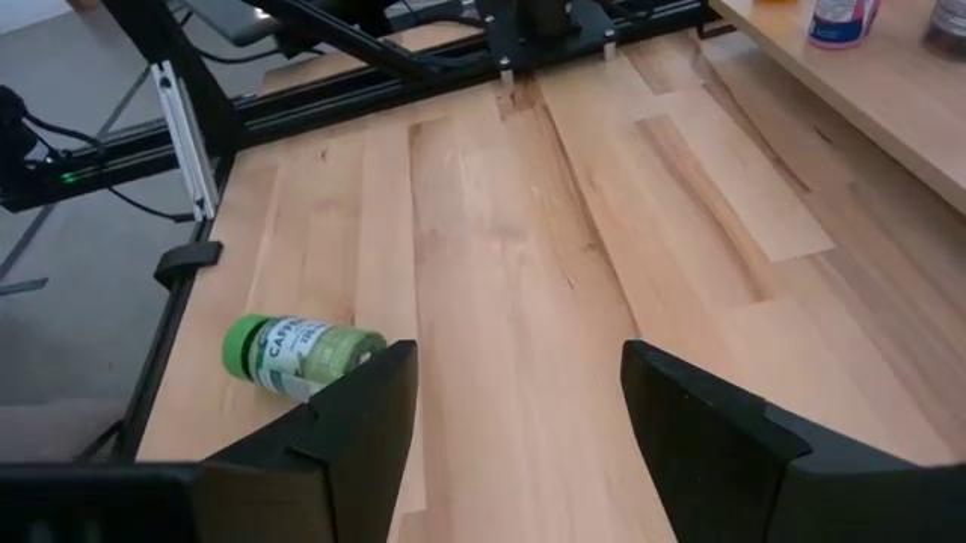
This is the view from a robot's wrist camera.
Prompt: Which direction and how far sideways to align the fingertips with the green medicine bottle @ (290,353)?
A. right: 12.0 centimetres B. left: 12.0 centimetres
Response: B

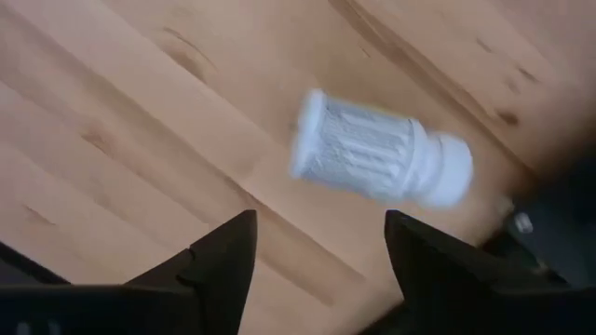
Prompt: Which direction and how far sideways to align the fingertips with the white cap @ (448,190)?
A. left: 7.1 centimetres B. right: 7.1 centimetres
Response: B

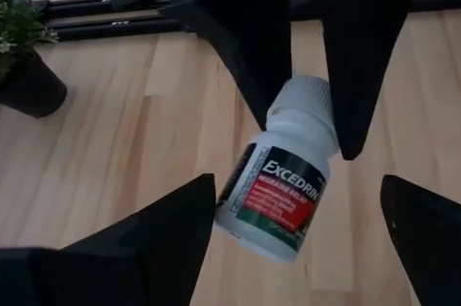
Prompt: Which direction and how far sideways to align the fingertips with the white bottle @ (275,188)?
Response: Left: 1.0 centimetres

